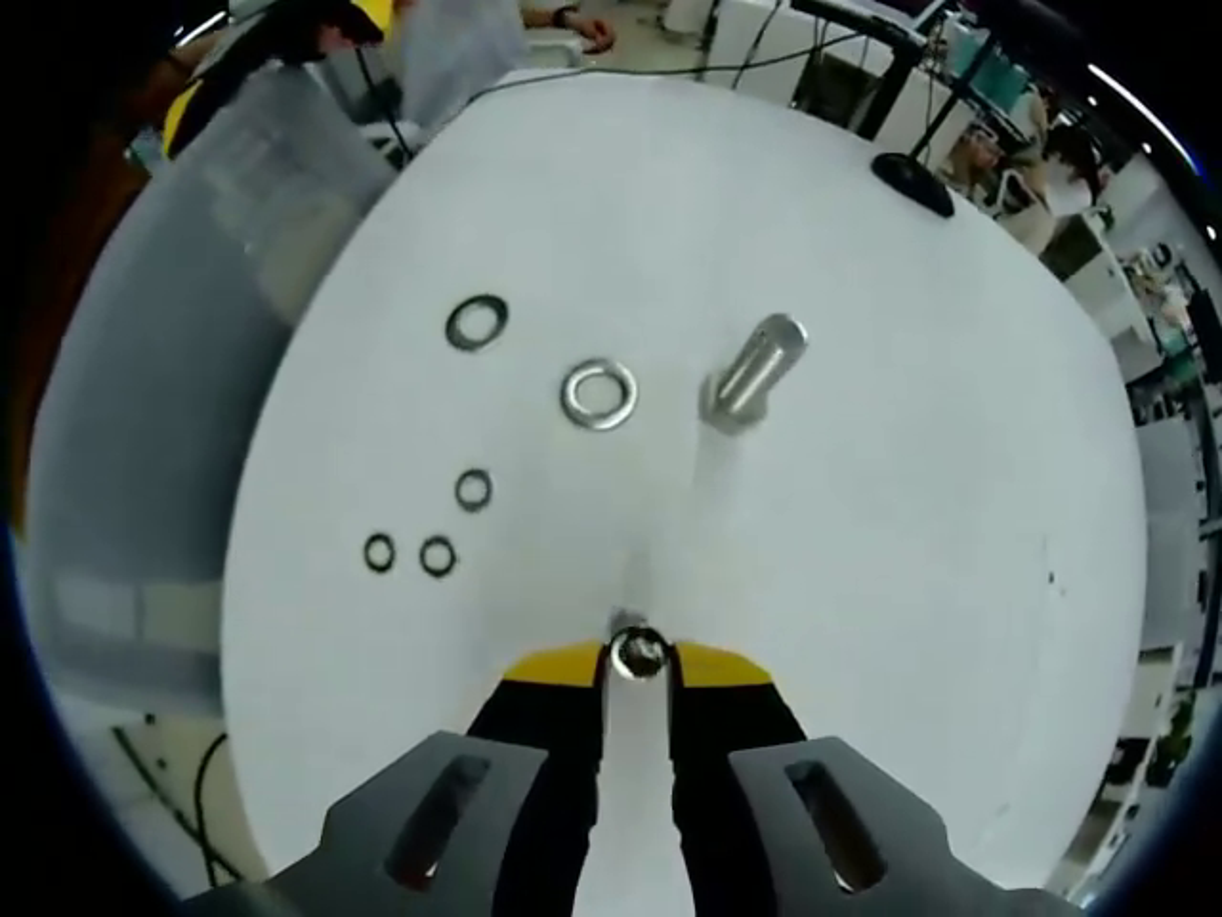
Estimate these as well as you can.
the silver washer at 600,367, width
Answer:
About 0.034 metres
